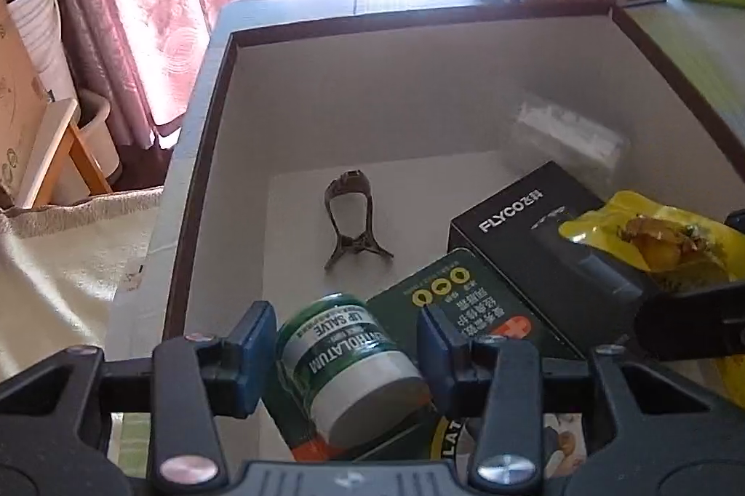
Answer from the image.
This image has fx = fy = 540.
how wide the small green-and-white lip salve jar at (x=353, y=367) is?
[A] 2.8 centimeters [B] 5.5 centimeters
A
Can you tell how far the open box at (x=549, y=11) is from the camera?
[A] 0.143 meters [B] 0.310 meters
B
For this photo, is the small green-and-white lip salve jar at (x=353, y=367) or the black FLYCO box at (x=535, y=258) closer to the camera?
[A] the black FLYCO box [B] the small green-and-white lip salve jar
B
